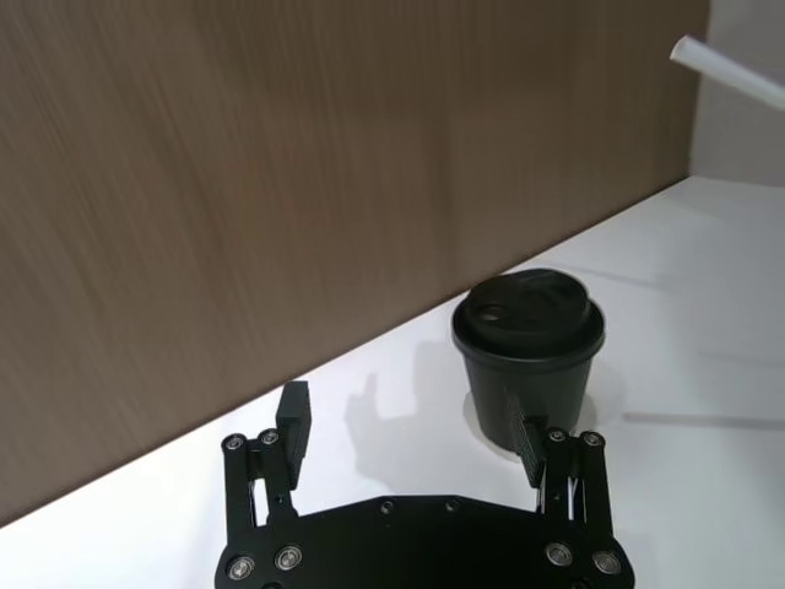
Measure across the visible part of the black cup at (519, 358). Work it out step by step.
Actual size ~ 8.1 cm
Edge pixels: (467, 375), (603, 333)
Size in pixels = sqrt((603 - 467)**2 + (375 - 333)**2) = 142 px
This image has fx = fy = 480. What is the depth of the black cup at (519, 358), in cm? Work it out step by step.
Distance from the camera = focal length * actual size / size in pixels = 480 * 8.1 / 142 = 27.4 cm
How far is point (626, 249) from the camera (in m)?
0.51
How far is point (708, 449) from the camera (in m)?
0.28
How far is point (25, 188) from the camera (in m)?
0.28
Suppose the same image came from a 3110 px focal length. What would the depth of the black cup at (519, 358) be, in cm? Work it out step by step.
Distance from the camera = focal length * actual size / size in pixels = 3110 * 8.1 / 142 = 177.4 cm
